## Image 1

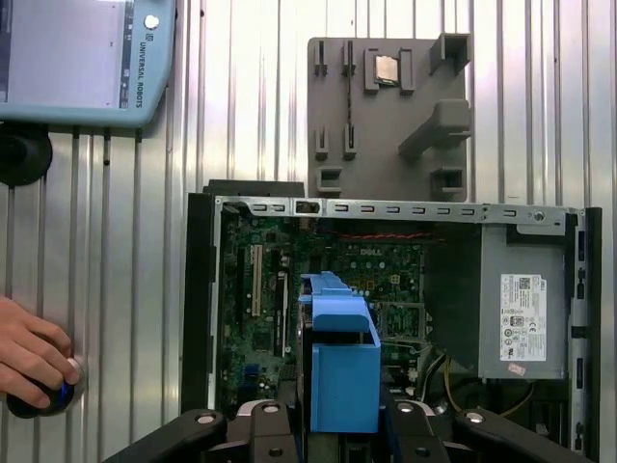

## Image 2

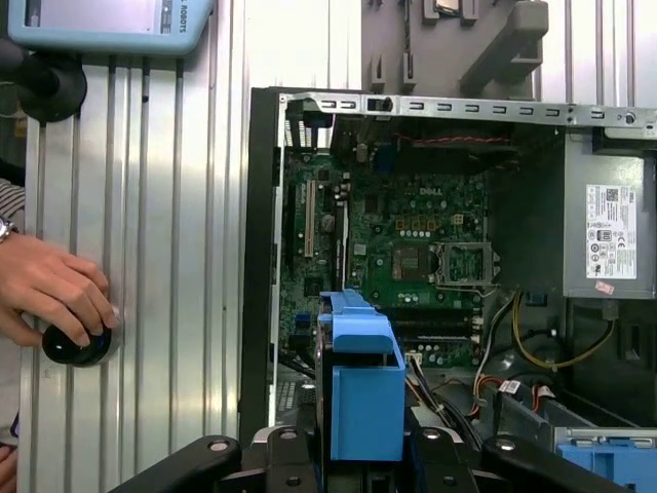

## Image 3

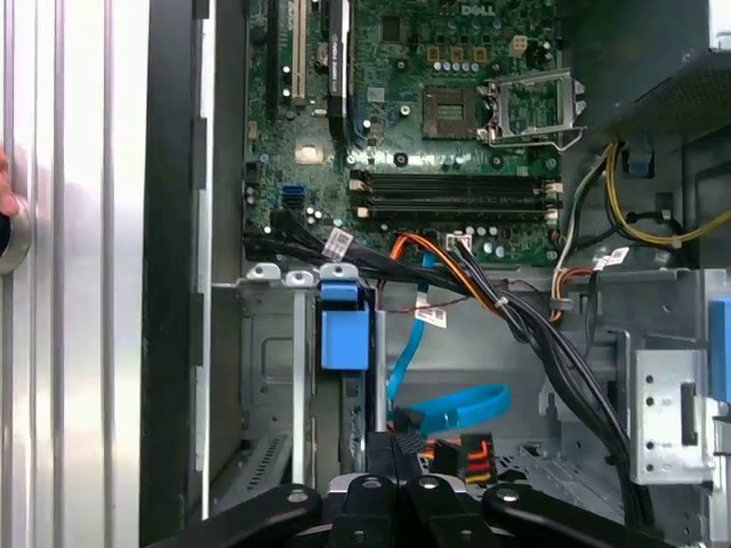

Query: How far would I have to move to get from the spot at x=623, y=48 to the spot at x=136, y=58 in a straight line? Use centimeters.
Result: approx. 36.2 cm
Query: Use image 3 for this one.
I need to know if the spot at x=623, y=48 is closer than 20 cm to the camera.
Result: no
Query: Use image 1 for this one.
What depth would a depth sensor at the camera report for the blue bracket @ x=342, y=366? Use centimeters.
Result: approx. 11.6 cm
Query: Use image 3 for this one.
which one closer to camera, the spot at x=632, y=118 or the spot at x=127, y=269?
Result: the spot at x=632, y=118
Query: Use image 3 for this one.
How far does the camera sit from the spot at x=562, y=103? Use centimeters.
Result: approx. 33.5 cm
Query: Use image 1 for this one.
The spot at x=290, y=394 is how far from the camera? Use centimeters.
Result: approx. 13.4 cm
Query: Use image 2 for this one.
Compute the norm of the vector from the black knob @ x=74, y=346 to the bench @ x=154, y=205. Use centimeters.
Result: approx. 17.5 cm
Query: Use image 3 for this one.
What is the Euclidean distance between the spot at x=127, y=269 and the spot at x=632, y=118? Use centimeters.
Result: approx. 38.6 cm
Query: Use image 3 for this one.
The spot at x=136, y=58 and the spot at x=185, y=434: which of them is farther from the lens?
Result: the spot at x=136, y=58
